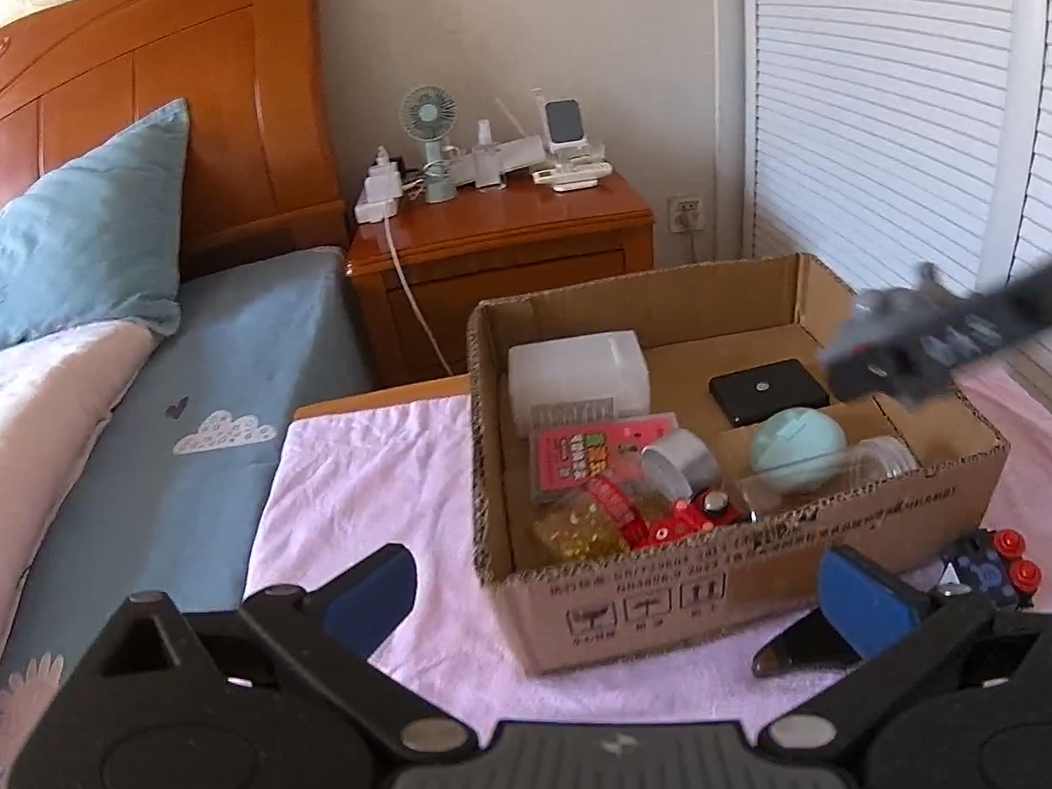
**With respect to the cardboard box at x=702, y=321, where is the wooden headboard at x=216, y=25 in depth from the camera: farther or closer?**
farther

**In the photo, does the white plastic container at x=585, y=378 lie right or left of the wooden headboard at x=216, y=25?**
right

**Suppose the white plastic container at x=585, y=378 doesn't move. Would the wooden headboard at x=216, y=25 have to travel farther from the camera or closer to the camera to reach it?**
closer

